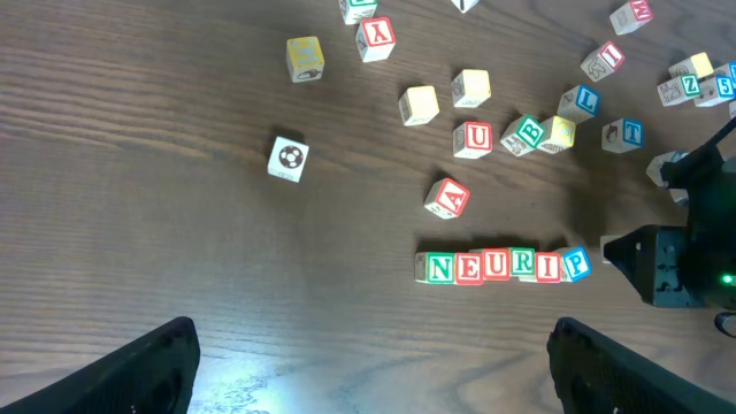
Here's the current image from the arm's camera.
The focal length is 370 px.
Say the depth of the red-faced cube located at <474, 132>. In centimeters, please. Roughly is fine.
39 centimeters
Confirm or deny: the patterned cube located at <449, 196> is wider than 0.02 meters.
yep
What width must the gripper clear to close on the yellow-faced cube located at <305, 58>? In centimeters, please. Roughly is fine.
3 centimeters
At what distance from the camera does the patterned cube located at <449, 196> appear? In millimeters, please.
369 millimeters
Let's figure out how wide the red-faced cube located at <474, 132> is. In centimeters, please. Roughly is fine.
4 centimeters
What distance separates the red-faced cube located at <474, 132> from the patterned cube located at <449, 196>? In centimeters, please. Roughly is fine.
8 centimeters
